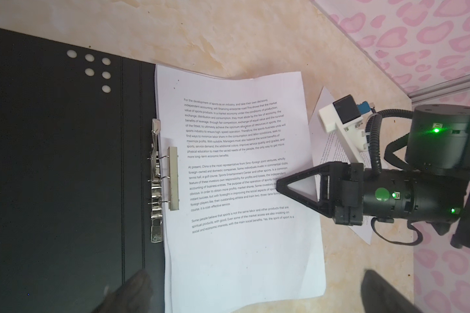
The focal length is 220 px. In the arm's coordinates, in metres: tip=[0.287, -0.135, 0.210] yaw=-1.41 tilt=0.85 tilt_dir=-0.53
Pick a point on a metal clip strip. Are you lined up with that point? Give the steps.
Metal clip strip: at (157, 180)
Spot straight below the gripper: (151, 228)
Error right in the picture: about 0.003 m
Error up in the picture: about 0.050 m
Picture right, in the arm's axes = (cos(yaw), sin(yaw)) = (cos(-1.41), sin(-1.41)) = (0.160, -0.987)
Picture up, in the arm's axes = (-sin(yaw), cos(yaw)) = (0.987, 0.160)
Move = error right * picture right + error up * picture up = 0.003 * (0.160, -0.987) + 0.050 * (0.987, 0.160) = (0.050, 0.005) m
Target = tip + move = (0.287, -0.135) + (0.050, 0.005) = (0.337, -0.130) m
Distance to move = sqrt(0.050^2 + 0.005^2) = 0.050 m
Lined up (within 0.02 m)? 0.050 >= 0.02, so no
